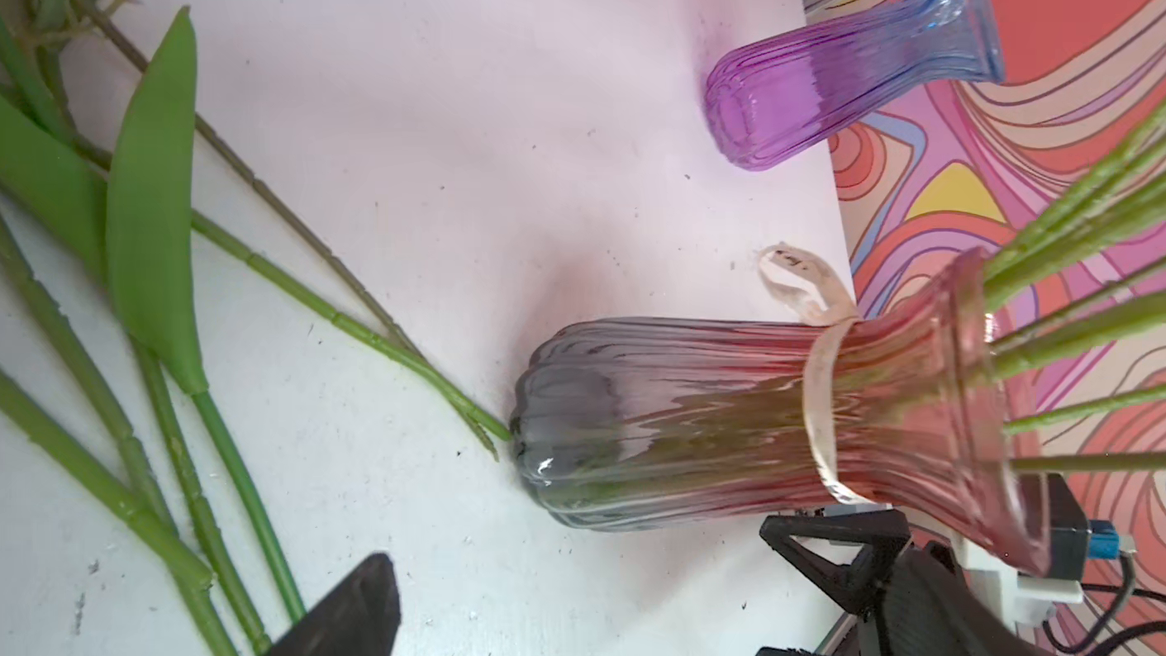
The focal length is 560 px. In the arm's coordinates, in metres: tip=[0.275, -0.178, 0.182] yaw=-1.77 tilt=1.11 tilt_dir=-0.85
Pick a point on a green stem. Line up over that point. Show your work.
Green stem: pixel (86, 471)
Going straight down, the gripper lands at: (265, 533)
Gap right in the picture ≈ -0.051 m
Gap up in the picture ≈ 0.019 m
Picture right, in the arm's axes = (cos(yaw), sin(yaw)) = (cos(-1.77), sin(-1.77)) = (-0.198, -0.980)
Picture up, in the arm's axes = (-sin(yaw), cos(yaw)) = (0.980, -0.198)
Move = gap right · picture right + gap up · picture up = -0.051 · (-0.198, -0.980) + 0.019 · (0.980, -0.198) = (0.029, 0.046) m
New position = tip + move = (0.275, -0.178) + (0.029, 0.046) = (0.304, -0.132) m
Length of the move = √(0.029² + 0.046²) = 0.054 m
Already lined up (within 0.02 m)? 0.054 ≥ 0.02, so no
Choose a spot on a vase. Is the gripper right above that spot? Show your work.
Vase: pixel (801, 82)
Going straight down, the gripper lands at: (265, 533)
Gap right in the picture ≈ 0.305 m
Gap up in the picture ≈ 0.305 m
Picture right, in the arm's axes = (cos(yaw), sin(yaw)) = (cos(-1.77), sin(-1.77)) = (-0.198, -0.980)
Picture up, in the arm's axes = (-sin(yaw), cos(yaw)) = (0.980, -0.198)
Move = gap right · picture right + gap up · picture up = 0.305 · (-0.198, -0.980) + 0.305 · (0.980, -0.198) = (0.239, -0.359) m
New position = tip + move = (0.275, -0.178) + (0.239, -0.359) = (0.514, -0.537) m
Length of the move = √(0.239² + (-0.359)²) = 0.431 m
Lined up (within 0.02 m)? 0.431 ≥ 0.02, so no
